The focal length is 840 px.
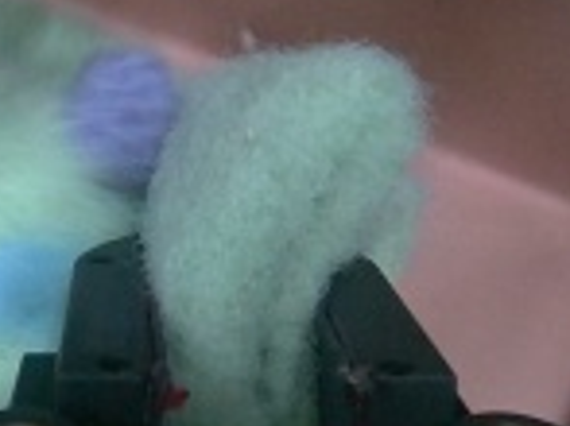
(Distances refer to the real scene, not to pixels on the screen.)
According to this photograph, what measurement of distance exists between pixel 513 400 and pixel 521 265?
24mm

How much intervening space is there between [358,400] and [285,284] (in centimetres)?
1.8

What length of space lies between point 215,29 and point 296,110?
0.274 feet

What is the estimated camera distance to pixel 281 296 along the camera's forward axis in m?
0.087

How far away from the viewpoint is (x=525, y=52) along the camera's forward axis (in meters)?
0.126

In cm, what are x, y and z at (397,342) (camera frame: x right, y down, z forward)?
(1.0, 1.2, 8.0)

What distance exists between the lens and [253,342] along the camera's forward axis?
0.084m

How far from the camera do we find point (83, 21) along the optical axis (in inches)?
7.02

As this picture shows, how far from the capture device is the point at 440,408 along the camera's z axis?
75 mm

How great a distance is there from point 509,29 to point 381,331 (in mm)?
59

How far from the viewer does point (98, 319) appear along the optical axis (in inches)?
3.12

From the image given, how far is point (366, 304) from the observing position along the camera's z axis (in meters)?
0.088

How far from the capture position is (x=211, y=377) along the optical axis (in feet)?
0.269

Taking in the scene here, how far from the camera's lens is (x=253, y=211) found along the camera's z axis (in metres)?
0.083

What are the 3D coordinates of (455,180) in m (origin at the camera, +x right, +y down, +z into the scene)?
(0.030, -0.006, 0.161)

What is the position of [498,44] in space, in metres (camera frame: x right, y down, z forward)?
(0.029, -0.023, 0.128)
